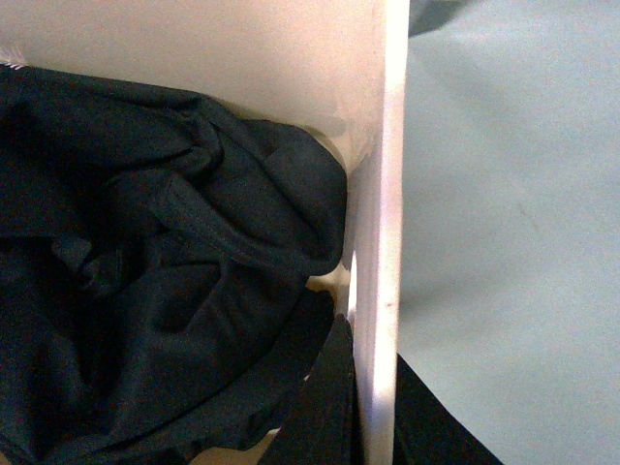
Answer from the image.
closer one? the surface at [68, 77] / the surface at [20, 430]
the surface at [20, 430]
closer one? the surface at [262, 139] / the surface at [387, 427]
the surface at [387, 427]
closer one? the surface at [263, 164] / the surface at [341, 411]
the surface at [341, 411]
What is the depth value of the surface at [191, 224]?
198 mm
So how far is the surface at [262, 139] from the surface at [20, 430]?
169 mm
